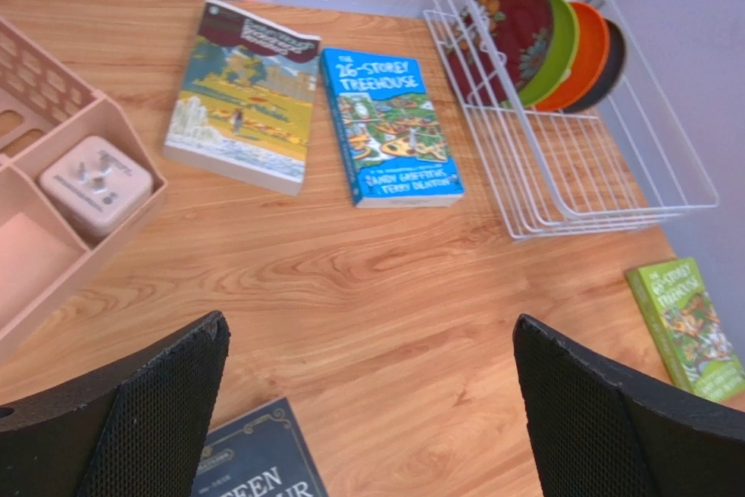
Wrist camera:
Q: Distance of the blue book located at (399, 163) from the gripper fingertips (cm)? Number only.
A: 42.0
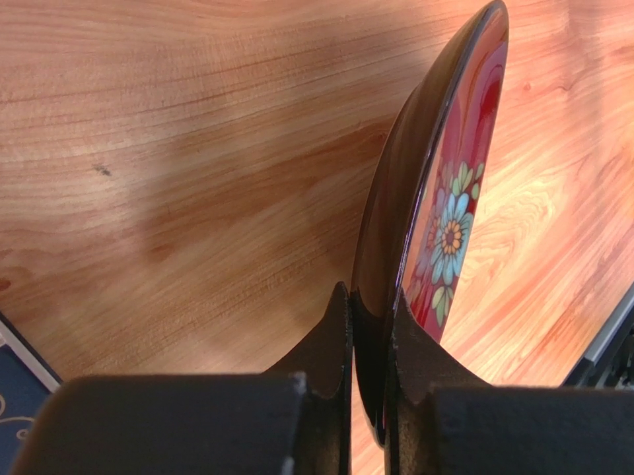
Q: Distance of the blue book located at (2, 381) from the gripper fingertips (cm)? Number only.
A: 9.8
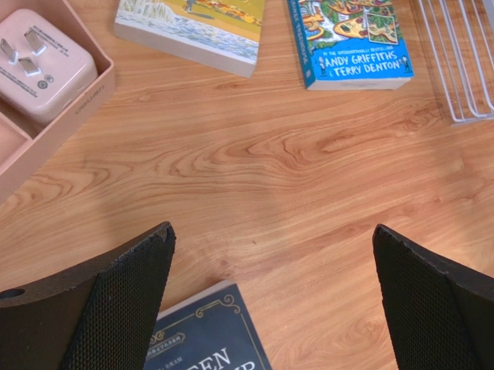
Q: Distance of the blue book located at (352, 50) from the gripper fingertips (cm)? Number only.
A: 30.3
